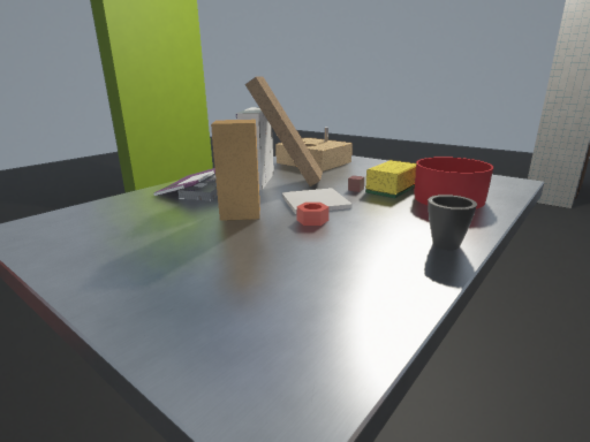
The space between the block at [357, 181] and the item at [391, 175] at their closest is 0.009 m.
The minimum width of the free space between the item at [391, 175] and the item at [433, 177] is 0.014 m.
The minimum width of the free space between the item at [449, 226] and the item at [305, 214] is 0.132 m.
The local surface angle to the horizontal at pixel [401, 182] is 90°.
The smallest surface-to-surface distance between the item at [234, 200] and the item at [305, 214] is 0.052 m.
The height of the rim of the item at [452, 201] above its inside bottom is 0.048 m.
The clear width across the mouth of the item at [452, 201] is 0.042 m.
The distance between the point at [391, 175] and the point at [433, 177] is 0.070 m.
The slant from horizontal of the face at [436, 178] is 89°.
